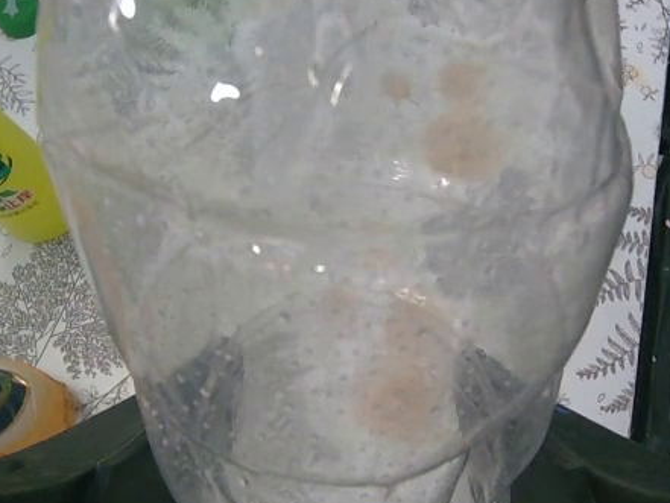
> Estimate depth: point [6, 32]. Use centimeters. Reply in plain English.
That's 38.5 centimetres.
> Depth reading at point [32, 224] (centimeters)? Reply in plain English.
31.8 centimetres or so.
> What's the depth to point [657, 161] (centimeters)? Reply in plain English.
Point [657, 161] sits about 32.6 centimetres away.
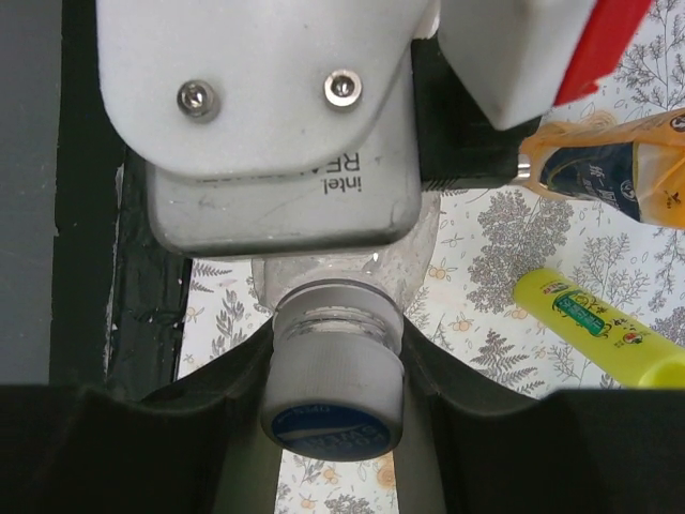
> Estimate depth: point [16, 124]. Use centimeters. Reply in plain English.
That's 35.3 centimetres.
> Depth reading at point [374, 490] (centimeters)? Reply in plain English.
46.9 centimetres or so.
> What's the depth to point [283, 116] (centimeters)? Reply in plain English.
Point [283, 116] sits about 5.9 centimetres away.
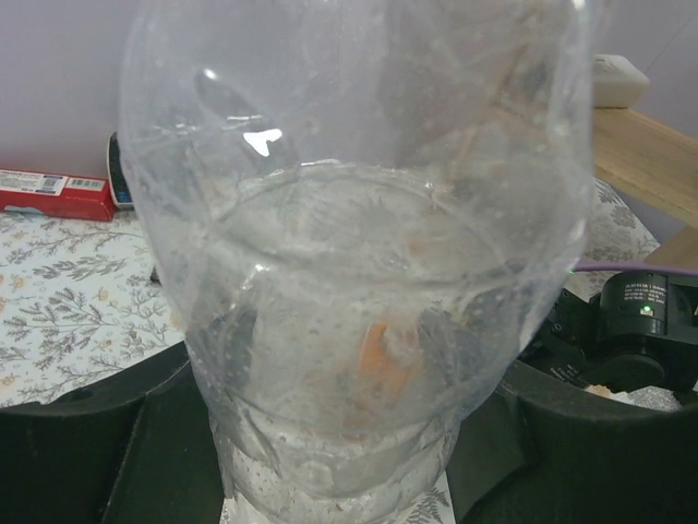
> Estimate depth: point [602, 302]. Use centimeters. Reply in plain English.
That's 33.4 centimetres.
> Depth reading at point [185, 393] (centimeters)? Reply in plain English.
8.7 centimetres or so.
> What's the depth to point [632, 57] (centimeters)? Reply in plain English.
Point [632, 57] sits about 81.3 centimetres away.
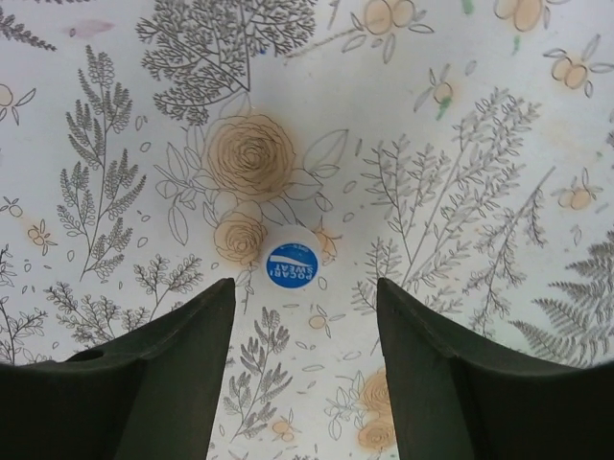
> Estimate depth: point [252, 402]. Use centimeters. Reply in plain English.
That's 23.7 centimetres.
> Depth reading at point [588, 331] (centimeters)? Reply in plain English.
22.7 centimetres or so.
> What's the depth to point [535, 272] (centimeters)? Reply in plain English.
Point [535, 272] sits about 20.6 centimetres away.
